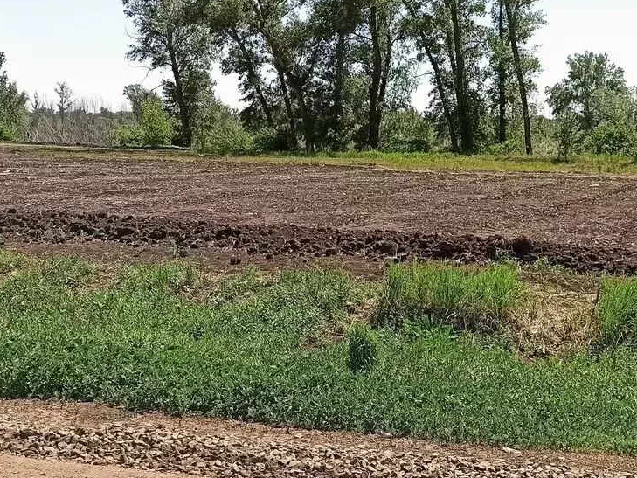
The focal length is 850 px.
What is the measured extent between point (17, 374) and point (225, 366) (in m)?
1.75

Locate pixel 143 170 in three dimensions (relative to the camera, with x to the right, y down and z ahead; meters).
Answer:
(-6.11, -2.38, 29.68)

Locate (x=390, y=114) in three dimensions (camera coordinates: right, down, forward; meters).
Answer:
(4.36, -7.62, 52.38)

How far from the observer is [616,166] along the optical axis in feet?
115

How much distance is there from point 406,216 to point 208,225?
15.6 ft

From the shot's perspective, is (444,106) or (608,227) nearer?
(608,227)

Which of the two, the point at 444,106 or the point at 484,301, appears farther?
the point at 444,106

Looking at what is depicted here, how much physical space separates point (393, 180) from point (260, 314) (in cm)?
1812

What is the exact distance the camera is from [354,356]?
7756 mm

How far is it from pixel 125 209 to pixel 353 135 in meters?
31.0

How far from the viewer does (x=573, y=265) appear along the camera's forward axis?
513 inches

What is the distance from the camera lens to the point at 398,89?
5213 centimetres

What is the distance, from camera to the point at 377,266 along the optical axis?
12.9 meters

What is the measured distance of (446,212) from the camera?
63.2 ft

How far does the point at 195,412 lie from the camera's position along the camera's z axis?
6.58 m

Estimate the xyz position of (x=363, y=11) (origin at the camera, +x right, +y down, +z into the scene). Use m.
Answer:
(2.39, -11.99, 45.32)

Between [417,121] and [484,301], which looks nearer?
[484,301]

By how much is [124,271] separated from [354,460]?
7060 mm

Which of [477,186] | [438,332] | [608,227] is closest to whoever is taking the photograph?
[438,332]

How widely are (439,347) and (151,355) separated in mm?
2799

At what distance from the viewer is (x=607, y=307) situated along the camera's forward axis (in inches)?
363

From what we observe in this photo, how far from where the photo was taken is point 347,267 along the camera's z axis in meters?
12.8

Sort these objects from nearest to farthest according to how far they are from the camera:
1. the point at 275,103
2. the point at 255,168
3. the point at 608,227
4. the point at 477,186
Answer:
the point at 608,227
the point at 477,186
the point at 255,168
the point at 275,103
